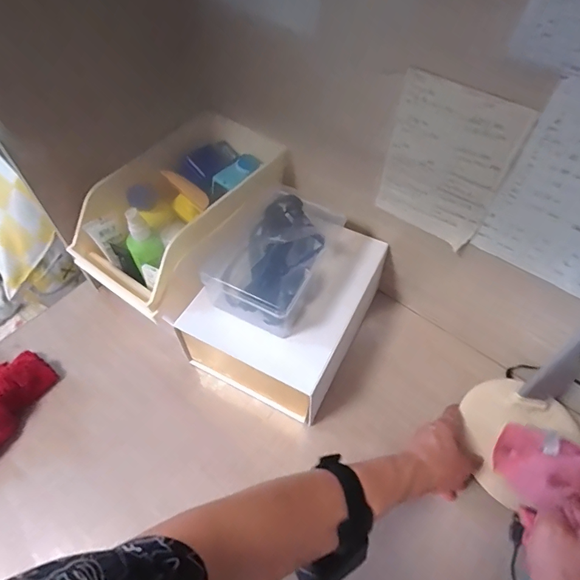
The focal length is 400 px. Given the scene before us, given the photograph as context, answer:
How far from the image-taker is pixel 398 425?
0.535 m

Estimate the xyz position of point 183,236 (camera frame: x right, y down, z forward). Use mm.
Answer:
(-124, -62, 469)

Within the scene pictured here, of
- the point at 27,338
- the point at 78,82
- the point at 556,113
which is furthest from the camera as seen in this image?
the point at 27,338

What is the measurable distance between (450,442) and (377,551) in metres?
0.147

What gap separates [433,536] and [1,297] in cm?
97.4

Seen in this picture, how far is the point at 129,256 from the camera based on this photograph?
20.37 inches

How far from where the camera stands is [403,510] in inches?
17.95

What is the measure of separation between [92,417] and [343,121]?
0.529 m

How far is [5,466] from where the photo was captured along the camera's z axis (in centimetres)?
48.6

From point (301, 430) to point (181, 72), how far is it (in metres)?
0.574

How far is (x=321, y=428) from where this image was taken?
517 millimetres

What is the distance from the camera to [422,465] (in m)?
0.389

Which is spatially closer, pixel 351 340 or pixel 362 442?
pixel 362 442

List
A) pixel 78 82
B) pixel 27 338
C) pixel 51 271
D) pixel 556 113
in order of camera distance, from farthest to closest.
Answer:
1. pixel 51 271
2. pixel 27 338
3. pixel 78 82
4. pixel 556 113

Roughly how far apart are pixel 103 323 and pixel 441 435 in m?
0.483

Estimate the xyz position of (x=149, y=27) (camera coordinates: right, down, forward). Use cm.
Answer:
(-18.7, -35.0, 53.9)

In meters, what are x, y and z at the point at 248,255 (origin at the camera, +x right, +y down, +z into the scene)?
(-0.051, -0.043, 0.501)

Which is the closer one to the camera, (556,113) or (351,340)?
(556,113)

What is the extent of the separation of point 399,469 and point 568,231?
0.277 metres

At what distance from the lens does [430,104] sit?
0.391m

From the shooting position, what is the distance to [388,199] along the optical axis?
1.649 feet

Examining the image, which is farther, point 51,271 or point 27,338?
point 51,271

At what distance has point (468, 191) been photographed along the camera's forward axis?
426 millimetres
